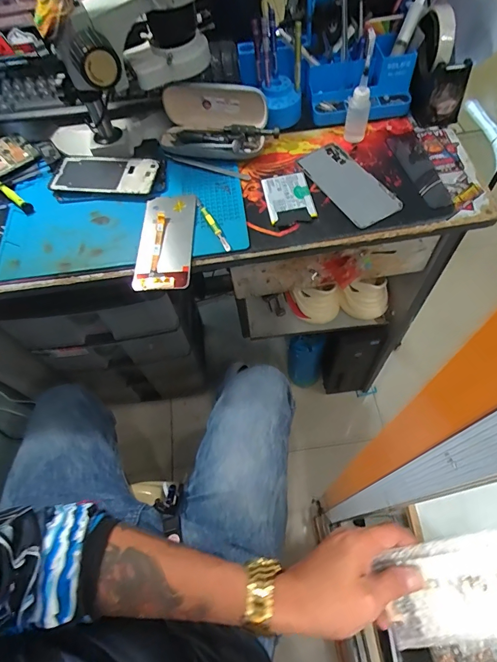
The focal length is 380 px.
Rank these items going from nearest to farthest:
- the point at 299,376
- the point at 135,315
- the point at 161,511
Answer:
the point at 161,511 → the point at 135,315 → the point at 299,376

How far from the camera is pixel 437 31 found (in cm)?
55.4

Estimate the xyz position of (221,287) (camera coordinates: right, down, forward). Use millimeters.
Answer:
(-90, -145, 1291)

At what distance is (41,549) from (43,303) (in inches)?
17.02

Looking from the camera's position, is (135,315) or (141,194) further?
(135,315)

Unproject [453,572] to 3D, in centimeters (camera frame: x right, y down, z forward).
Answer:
(18.1, 21.3, 33.9)

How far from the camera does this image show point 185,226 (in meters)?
0.516

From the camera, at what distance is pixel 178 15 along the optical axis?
499 mm

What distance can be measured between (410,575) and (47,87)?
772 millimetres

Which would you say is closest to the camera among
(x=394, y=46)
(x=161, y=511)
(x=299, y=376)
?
(x=161, y=511)

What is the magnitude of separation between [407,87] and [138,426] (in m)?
1.006

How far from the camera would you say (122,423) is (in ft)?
3.669

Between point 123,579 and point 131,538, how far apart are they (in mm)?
33

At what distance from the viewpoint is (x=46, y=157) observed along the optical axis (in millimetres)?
593

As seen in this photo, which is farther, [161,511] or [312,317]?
[312,317]

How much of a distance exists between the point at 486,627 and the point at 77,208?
661 millimetres

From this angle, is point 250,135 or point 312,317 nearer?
point 250,135

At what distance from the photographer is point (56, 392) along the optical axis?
702mm

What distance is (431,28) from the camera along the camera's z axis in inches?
22.06

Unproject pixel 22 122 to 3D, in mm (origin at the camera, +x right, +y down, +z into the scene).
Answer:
(-346, -319, 589)

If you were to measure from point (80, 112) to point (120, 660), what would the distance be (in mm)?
672

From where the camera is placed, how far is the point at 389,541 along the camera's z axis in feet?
1.139

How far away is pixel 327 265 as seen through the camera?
1.866ft
